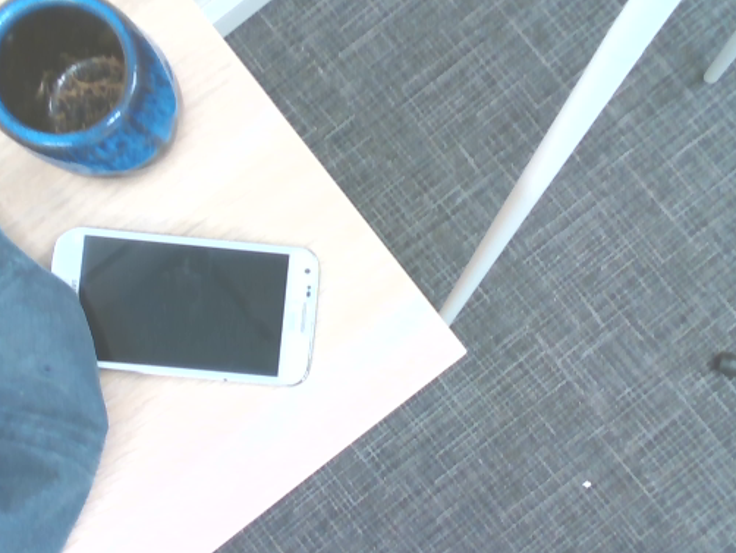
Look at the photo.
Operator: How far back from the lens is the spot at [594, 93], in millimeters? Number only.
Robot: 522
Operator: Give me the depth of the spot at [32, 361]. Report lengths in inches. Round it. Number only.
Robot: 18
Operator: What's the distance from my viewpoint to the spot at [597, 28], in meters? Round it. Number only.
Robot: 1.28
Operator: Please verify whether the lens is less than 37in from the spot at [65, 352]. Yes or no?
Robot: Yes
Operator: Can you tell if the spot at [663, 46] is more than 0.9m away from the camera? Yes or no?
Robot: Yes
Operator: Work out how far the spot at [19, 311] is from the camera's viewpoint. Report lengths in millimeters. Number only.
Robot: 448
